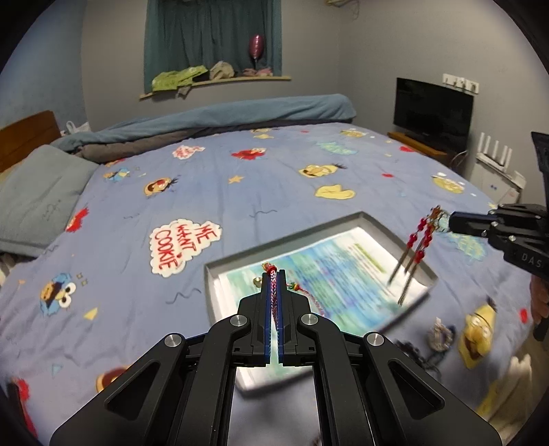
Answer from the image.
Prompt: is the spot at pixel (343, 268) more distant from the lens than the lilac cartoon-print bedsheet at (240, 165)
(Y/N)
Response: N

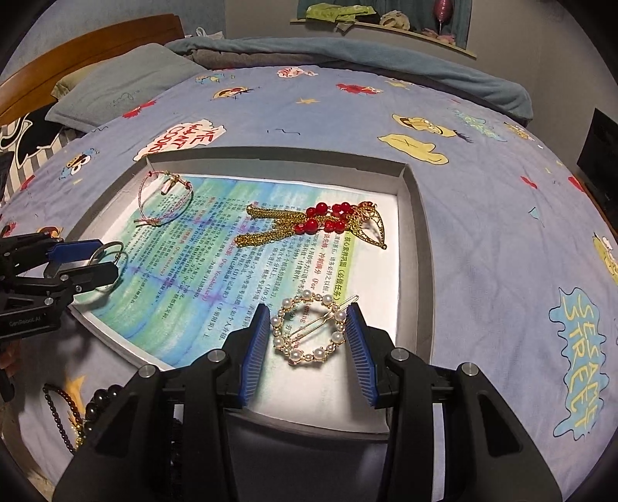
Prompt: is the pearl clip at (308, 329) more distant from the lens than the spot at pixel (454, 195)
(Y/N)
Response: N

